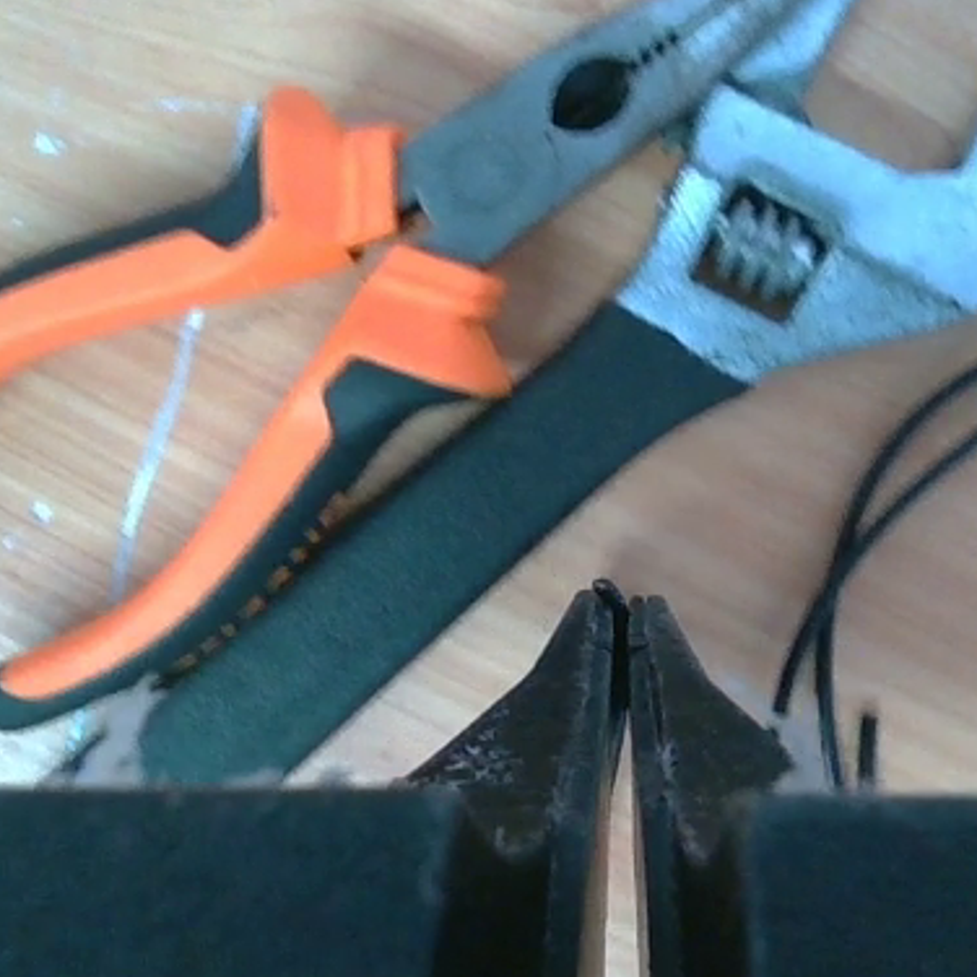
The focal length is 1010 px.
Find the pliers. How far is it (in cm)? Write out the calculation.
Position in the image: (320, 190)
Edges: (262, 106), (501, 397)
Size in the image = √((501 - 262)² + (397 - 106)²) = 377 px
Physical size ≈ 4.6 cm
Distance from the camera = focal length × physical size / size in the image = 1010 × 4.6 / 377 = 12.3 cm
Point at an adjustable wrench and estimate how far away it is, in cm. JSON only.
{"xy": [801, 250], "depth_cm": 13.5}
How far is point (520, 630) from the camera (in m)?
0.154
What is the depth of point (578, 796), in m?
0.077
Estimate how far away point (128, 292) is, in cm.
12.9
